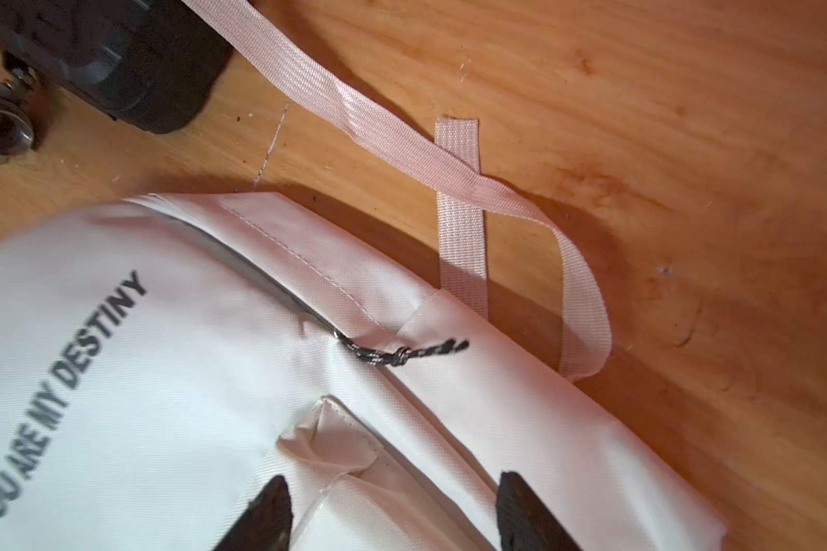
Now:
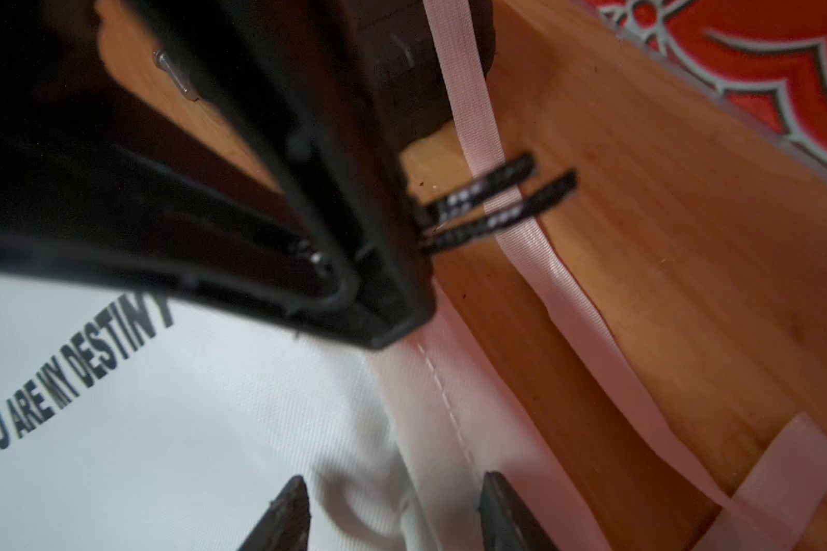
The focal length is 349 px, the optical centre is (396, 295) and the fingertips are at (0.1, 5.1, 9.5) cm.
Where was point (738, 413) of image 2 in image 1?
[557, 164]
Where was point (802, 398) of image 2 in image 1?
[602, 120]
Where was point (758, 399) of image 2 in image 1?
[569, 142]
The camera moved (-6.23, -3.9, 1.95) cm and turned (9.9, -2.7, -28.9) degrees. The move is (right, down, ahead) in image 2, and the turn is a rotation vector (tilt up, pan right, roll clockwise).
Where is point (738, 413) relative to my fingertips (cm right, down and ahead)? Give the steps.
Match in image 1: (557, 164)
Lens distortion: small
Corrected for the turn = (557, 164) rotated by (-9.9, 2.7, 28.9) degrees = (601, 320)
Shift in x = 601 - 738 = -137 px
Pixels from centre = 601 - 396 = 205 px
Depth = (focal length * move right - pixels from centre * move ahead) / shift = (349 * (-6.23) - 205 * 1.95) / (-137) = (-2174.27 - 399.75) / (-137) = -2574.02 / (-137) = 18.8 cm
Right of the camera: about 18.5 cm
Down from the camera: about 6.0 cm
From the fingertips = (right, down, depth) - fingertips = (18.5, 6.0, 18.8) - (0.1, 5.1, 9.5) = (18.4, 0.9, 9.3) cm
If I closed now, would that point be between the fingertips? no
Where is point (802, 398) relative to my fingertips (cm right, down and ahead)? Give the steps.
Match in image 1: (602, 120)
Lens distortion: small
Corrected for the turn = (602, 120) rotated by (-9.9, 2.7, 28.9) degrees = (659, 304)
Shift in x = 659 - 802 = -143 px
Pixels from centre = 659 - 396 = 263 px
Depth = (focal length * move right - pixels from centre * move ahead) / shift = (349 * (-6.23) - 263 * 1.95) / (-143) = (-2174.27 - 512.85) / (-143) = -2687.12 / (-143) = 18.8 cm
Right of the camera: about 21.9 cm
Down from the camera: about 5.2 cm
From the fingertips = (right, down, depth) - fingertips = (21.9, 5.2, 18.8) - (0.1, 5.1, 9.5) = (21.8, 0.1, 9.3) cm
If I closed now, would that point be between the fingertips? no
